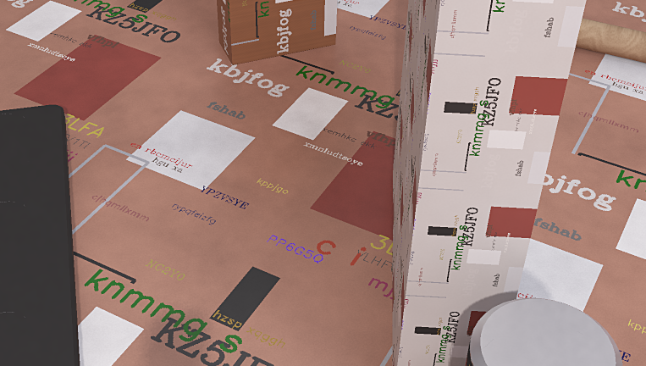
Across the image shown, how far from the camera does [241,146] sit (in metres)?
0.696

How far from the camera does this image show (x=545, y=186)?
66.9 cm

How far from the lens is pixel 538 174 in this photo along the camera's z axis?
0.406 meters

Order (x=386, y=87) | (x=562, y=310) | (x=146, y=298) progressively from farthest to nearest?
(x=386, y=87)
(x=146, y=298)
(x=562, y=310)

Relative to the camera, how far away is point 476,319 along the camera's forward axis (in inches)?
18.52

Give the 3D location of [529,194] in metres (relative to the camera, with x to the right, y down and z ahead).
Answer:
(0.092, 0.005, 0.414)

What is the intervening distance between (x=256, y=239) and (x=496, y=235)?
229 millimetres

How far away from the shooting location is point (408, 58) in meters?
0.551

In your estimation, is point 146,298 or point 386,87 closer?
point 146,298

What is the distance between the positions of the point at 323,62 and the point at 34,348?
1.166 ft

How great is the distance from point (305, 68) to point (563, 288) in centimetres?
29.5

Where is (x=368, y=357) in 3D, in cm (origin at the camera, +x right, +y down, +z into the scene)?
(2.7, 10.3, 55.1)

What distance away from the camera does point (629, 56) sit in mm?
785

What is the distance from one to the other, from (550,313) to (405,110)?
17.2cm

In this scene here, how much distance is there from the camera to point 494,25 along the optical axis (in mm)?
358

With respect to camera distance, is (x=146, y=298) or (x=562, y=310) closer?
(x=562, y=310)

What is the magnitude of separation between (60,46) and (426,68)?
47.4 centimetres

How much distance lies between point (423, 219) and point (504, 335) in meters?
0.063

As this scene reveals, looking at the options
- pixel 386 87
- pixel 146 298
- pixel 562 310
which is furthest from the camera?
pixel 386 87

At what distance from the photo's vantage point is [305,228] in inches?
24.88

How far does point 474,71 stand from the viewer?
373 mm

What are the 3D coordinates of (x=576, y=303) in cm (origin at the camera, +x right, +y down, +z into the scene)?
(16.0, 7.6, 58.6)
